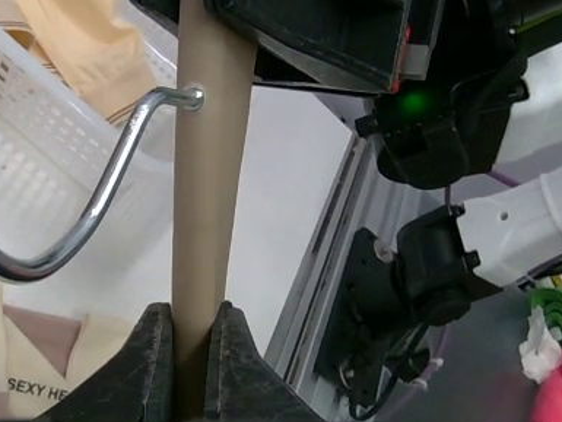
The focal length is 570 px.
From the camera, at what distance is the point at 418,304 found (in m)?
0.506

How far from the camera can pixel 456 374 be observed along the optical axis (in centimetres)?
64.4

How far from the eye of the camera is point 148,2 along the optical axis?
11.3 centimetres

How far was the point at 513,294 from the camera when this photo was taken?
81.5 cm

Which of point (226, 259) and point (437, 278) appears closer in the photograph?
point (226, 259)

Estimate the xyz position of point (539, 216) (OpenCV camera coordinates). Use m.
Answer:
(0.192, 0.005, 0.449)

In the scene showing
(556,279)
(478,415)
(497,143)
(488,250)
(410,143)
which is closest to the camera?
(410,143)

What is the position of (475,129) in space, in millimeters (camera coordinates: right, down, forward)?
(95, -40, 298)

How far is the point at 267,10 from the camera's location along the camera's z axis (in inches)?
4.58

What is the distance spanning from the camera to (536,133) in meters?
0.313

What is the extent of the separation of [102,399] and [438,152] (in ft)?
0.794

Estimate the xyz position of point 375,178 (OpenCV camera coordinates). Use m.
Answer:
(0.115, -0.039, 0.730)

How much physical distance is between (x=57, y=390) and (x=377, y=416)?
1.030ft

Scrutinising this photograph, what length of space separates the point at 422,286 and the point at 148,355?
1.366ft

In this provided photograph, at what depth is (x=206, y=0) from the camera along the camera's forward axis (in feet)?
0.359

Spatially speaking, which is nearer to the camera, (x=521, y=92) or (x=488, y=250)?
(x=521, y=92)

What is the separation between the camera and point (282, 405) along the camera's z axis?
0.268ft

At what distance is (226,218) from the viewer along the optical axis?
0.406ft

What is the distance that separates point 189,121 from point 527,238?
0.395 m

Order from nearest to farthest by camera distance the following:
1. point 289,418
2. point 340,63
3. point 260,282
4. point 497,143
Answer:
point 289,418, point 340,63, point 497,143, point 260,282

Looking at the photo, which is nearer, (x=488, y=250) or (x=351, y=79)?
(x=351, y=79)

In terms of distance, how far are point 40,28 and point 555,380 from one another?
2.255 ft
